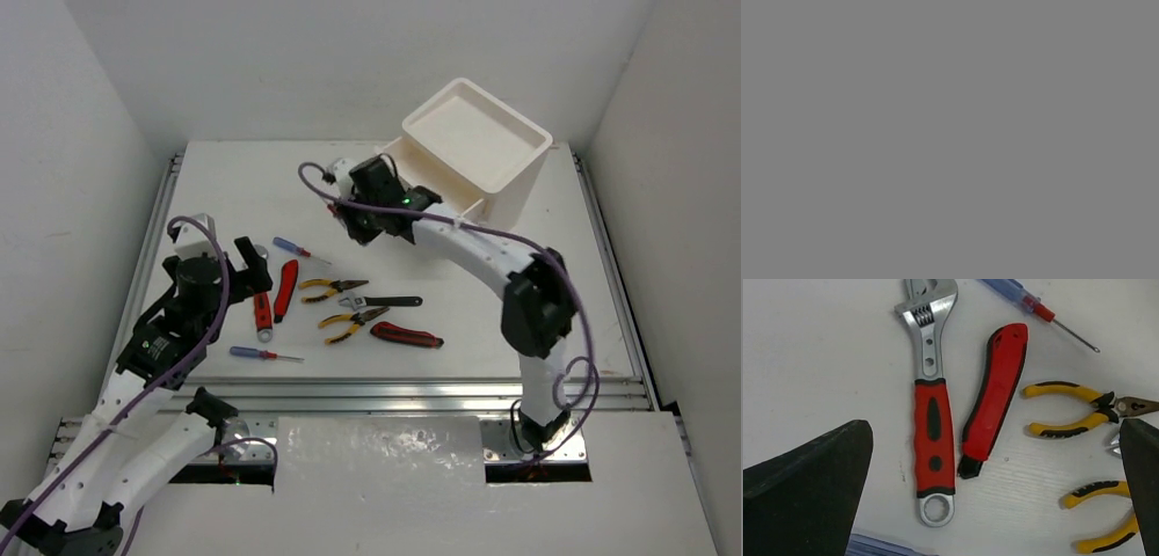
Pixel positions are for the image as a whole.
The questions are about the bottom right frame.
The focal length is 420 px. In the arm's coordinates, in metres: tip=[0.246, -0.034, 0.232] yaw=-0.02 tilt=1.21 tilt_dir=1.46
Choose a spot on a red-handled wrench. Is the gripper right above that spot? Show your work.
Red-handled wrench: pixel (931, 419)
Spot straight below the gripper: (948, 479)
Offset right in the image ≈ -0.018 m
Offset up in the image ≈ 0.053 m
Image right, in the arm's axes = (cos(yaw), sin(yaw)) = (cos(-0.02), sin(-0.02)) = (1.000, -0.020)
Image up, in the arm's axes = (-sin(yaw), cos(yaw)) = (0.020, 1.000)
Move = offset right · image right + offset up · image up = -0.018 · (1.000, -0.020) + 0.053 · (0.020, 1.000) = (-0.017, 0.053) m
Goal = tip + move = (0.246, -0.034) + (-0.017, 0.053) = (0.229, 0.019) m
Length of the move = √((-0.017)² + 0.053²) = 0.056 m
Lined up (within 0.02 m)? 0.056 ≥ 0.02, so no
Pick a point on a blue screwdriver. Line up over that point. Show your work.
Blue screwdriver: pixel (1013, 296)
Spot straight below the gripper: (948, 479)
Offset right in the image ≈ 0.060 m
Offset up in the image ≈ 0.189 m
Image right, in the arm's axes = (cos(yaw), sin(yaw)) = (cos(-0.02), sin(-0.02)) = (1.000, -0.020)
Image up, in the arm's axes = (-sin(yaw), cos(yaw)) = (0.020, 1.000)
Move = offset right · image right + offset up · image up = 0.060 · (1.000, -0.020) + 0.189 · (0.020, 1.000) = (0.064, 0.188) m
Goal = tip + move = (0.246, -0.034) + (0.064, 0.188) = (0.310, 0.154) m
Length of the move = √(0.064² + 0.188²) = 0.199 m
Already lined up (within 0.02 m)? 0.199 ≥ 0.02, so no
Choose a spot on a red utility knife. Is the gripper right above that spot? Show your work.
Red utility knife: pixel (995, 392)
Spot straight below the gripper: (948, 479)
Offset right in the image ≈ 0.039 m
Offset up in the image ≈ 0.081 m
Image right, in the arm's axes = (cos(yaw), sin(yaw)) = (cos(-0.02), sin(-0.02)) = (1.000, -0.020)
Image up, in the arm's axes = (-sin(yaw), cos(yaw)) = (0.020, 1.000)
Move = offset right · image right + offset up · image up = 0.039 · (1.000, -0.020) + 0.081 · (0.020, 1.000) = (0.041, 0.080) m
Goal = tip + move = (0.246, -0.034) + (0.041, 0.080) = (0.287, 0.046) m
Length of the move = √(0.041² + 0.080²) = 0.090 m
Lined up (within 0.02 m)? 0.090 ≥ 0.02, so no
